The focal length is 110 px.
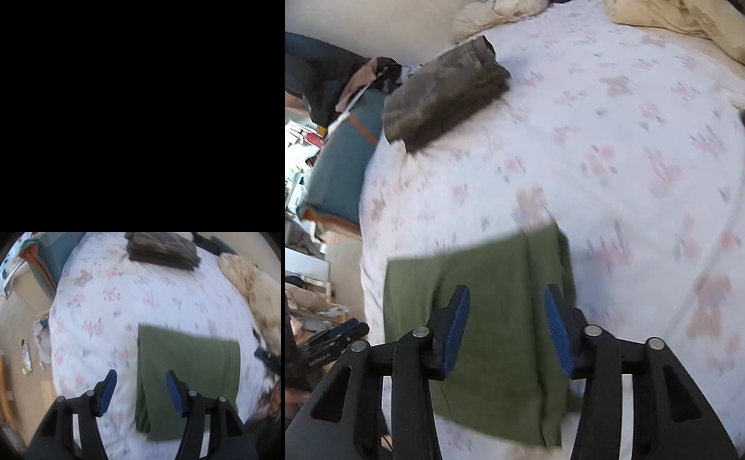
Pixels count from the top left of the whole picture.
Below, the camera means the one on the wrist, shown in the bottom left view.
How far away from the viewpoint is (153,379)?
0.166 m

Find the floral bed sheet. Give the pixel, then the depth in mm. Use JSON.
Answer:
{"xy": [105, 311], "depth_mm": 233}

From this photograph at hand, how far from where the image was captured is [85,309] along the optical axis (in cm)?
22.5

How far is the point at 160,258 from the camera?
0.285 m

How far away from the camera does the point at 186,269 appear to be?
0.336m

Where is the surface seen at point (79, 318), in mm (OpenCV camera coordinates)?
(-143, -62, 216)

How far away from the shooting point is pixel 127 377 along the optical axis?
197mm

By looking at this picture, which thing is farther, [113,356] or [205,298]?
[205,298]

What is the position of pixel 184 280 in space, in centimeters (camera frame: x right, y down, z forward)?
(15.5, -23.1, 32.0)

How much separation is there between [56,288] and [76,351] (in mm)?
222

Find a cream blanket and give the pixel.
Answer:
(254, 289)

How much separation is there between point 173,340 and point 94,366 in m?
0.157

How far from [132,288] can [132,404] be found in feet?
0.920

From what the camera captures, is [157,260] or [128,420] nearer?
[128,420]

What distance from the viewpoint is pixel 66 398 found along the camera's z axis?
157mm

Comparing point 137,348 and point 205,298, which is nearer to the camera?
point 137,348

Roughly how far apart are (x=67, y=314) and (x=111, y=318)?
0.115m

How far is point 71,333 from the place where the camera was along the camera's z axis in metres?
0.200

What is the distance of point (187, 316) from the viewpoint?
27.3 centimetres
